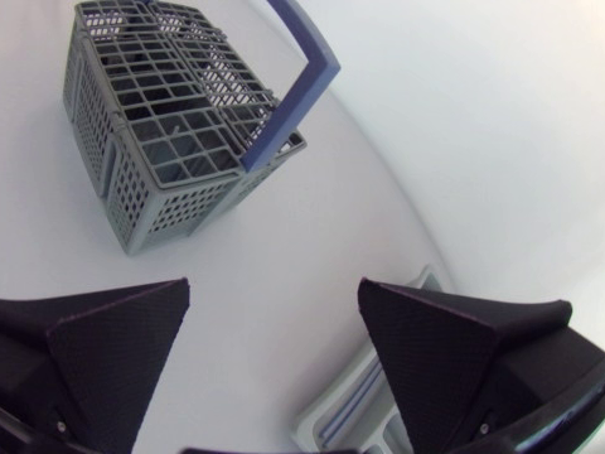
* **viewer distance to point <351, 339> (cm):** 34.4
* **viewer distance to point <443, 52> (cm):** 48.4
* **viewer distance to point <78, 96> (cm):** 17.4
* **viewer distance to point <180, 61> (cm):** 18.2
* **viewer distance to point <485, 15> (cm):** 38.8
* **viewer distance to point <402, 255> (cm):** 52.4
